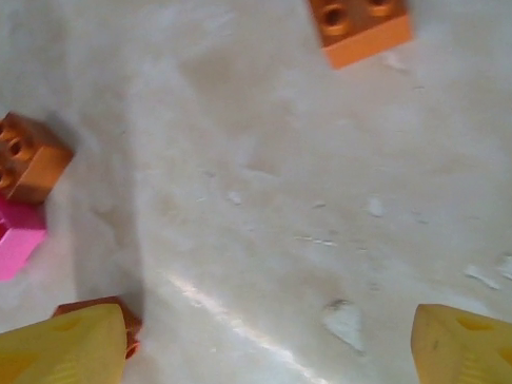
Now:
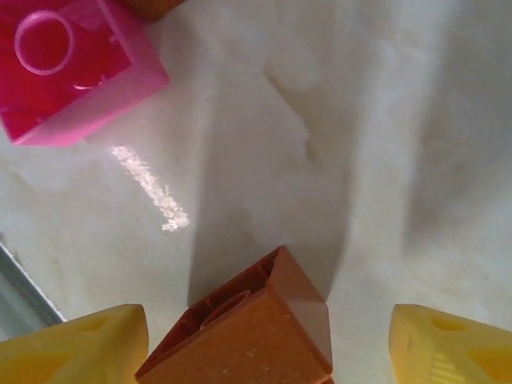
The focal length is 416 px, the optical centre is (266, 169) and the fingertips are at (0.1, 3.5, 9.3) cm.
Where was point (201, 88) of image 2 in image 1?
[66, 227]
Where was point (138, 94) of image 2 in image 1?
[30, 242]
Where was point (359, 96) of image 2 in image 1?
[132, 203]
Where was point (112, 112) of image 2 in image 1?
[23, 255]
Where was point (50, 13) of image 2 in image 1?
out of view
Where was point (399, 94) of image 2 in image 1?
[149, 194]
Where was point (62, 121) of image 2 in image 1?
out of view
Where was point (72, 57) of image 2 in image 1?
out of view
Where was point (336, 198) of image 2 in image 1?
[134, 260]
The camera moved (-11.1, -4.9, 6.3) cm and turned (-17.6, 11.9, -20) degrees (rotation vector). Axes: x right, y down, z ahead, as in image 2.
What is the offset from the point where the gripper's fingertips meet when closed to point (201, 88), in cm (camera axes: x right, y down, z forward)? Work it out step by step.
In image 1: (66, 227)
Lens distortion: small
Without the rotation = (66, 227) rotated by (17.6, -11.9, 20) degrees = (-48, -3)
Parallax in x = -48 - 201 = -249 px
Pixels from centre = -48 - 266 = -314 px
Depth = (focal length * move right - pixels from centre * move ahead) / parallax = (416 * (-11.1) - (-314) * 6.3) / (-249) = (-4617.6 - (-1978.2)) / (-249) = -2639.4 / (-249) = 10.6 cm
Right of the camera = (x - centre x) * depth / focal length = (201 - 266) * 10.6 / 416 = -1.7 cm
Down from the camera = (y - centre y) * depth / focal length = (88 - 169) * 10.6 / 416 = -2.1 cm
From the fingertips = (right, down, depth) - fingertips = (-1.7, -2.1, 10.6) - (0.1, 3.5, 9.3) = (-1.8, -5.6, 1.3) cm
Between the fingers? no
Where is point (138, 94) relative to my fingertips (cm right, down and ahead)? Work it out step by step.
In image 1: (30, 242)
Lens distortion: small
Without the rotation = (30, 242) rotated by (17.6, -11.9, 20) degrees = (-98, -3)
Parallax in x = -98 - 138 = -236 px
Pixels from centre = -98 - 266 = -364 px
Depth = (focal length * move right - pixels from centre * move ahead) / parallax = (416 * (-11.1) - (-364) * 6.3) / (-236) = (-4617.6 - (-2293.2)) / (-236) = -2324.4 / (-236) = 9.8 cm
Right of the camera = (x - centre x) * depth / focal length = (138 - 266) * 9.8 / 416 = -3.0 cm
Down from the camera = (y - centre y) * depth / focal length = (94 - 169) * 9.8 / 416 = -1.8 cm
From the fingertips = (right, down, depth) - fingertips = (-3.0, -1.8, 9.8) - (0.1, 3.5, 9.3) = (-3.1, -5.3, 0.5) cm
Between the fingers? no
